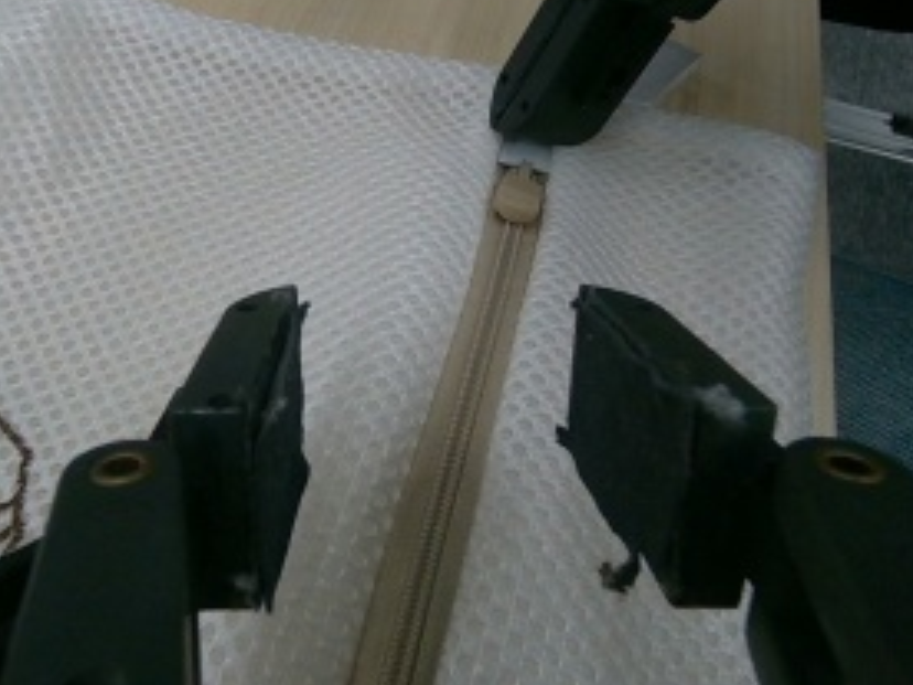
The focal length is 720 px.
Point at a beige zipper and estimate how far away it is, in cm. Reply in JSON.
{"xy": [418, 580], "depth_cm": 13.1}
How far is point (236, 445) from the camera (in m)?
0.071
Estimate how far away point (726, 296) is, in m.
0.161
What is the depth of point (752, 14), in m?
0.229
